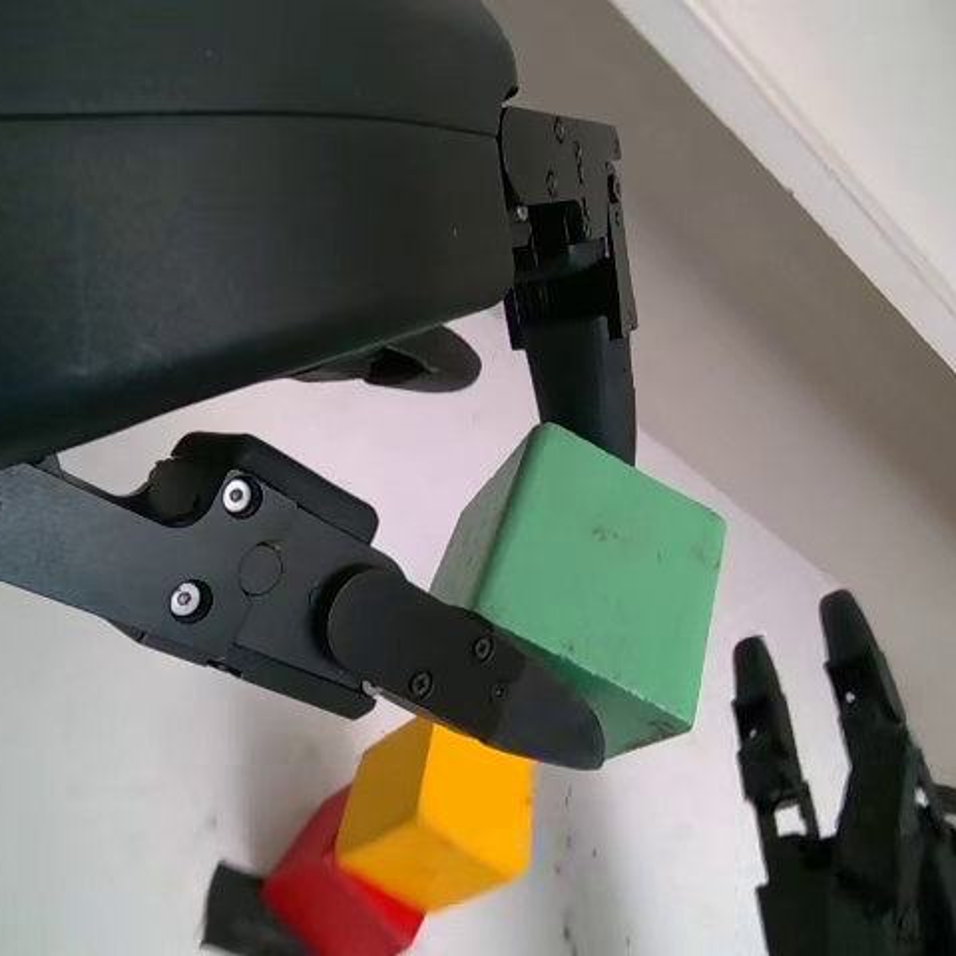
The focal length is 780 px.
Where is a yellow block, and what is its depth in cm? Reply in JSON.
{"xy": [437, 825], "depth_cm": 23.6}
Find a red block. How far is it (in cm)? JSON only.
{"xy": [343, 917], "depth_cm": 27.1}
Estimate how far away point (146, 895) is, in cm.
26.4
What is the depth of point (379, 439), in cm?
46.0
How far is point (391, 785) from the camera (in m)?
0.258
